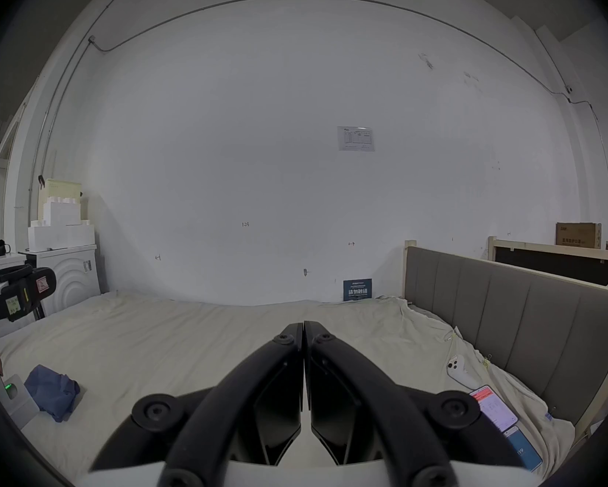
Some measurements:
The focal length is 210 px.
Input: How far away does point (165,285) sit from the point where this was shot? Report lengths in inches. Answer in a sentence.
Output: It's 46.7 inches away.
Input: How far off is point (461,138) from whoever took this picture? Report lengths in inches. Answer in a sentence.
Output: The depth is 44.8 inches.
Input: Need the closer of point (182,164) and point (343,319) to the camera. Tell me briefly.
Output: Point (343,319).
Input: Please compute the straight-line distance between point (182,164) and point (369,298). Report lengths in inches. Tell me briefly.
Output: Around 55.5 inches, point to point.
